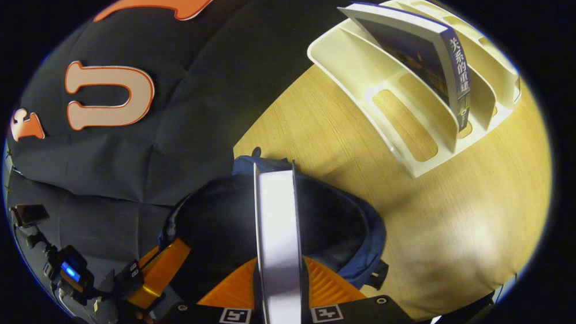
- nearer the camera? pixel (358, 183) or pixel (403, 155)
- Pixel (403, 155)
- Can you tell how far pixel (348, 169) is from the camera?
- Approximately 386 millimeters
- Identify whichever of pixel (392, 281) and pixel (149, 68) lies farther from the camera.
- Pixel (149, 68)
- Is pixel (190, 82) nearer to the point the photo was taken from than pixel (341, 200)? True or false?
- False
- what is distance between pixel (149, 68) and pixel (190, 82)
- Approximately 137 millimeters
